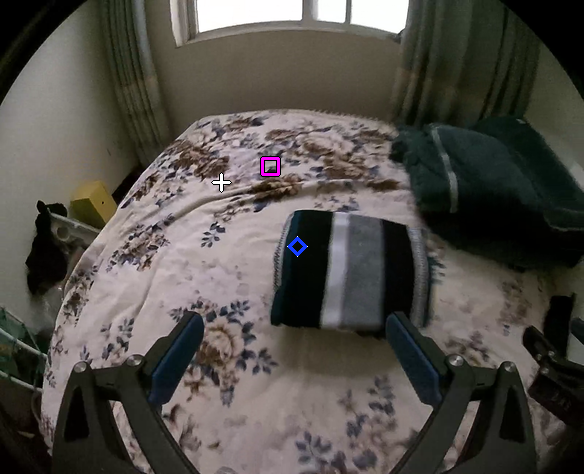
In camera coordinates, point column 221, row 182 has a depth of 67 cm.
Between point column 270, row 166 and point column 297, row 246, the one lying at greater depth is point column 270, row 166.
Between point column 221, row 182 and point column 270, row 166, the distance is 17 cm.
